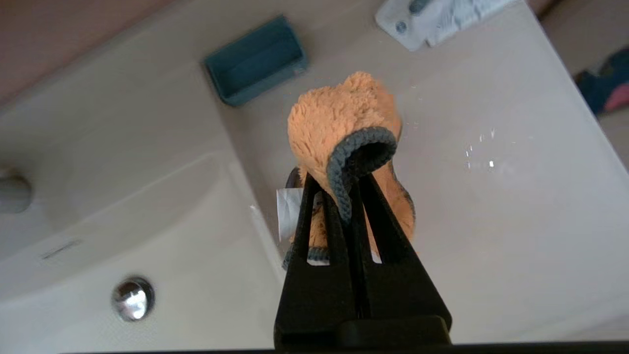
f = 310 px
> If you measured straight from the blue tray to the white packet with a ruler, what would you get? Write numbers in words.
nine inches
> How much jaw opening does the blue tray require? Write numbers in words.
three inches
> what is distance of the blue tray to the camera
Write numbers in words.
sixteen inches
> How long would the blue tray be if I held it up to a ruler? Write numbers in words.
five inches
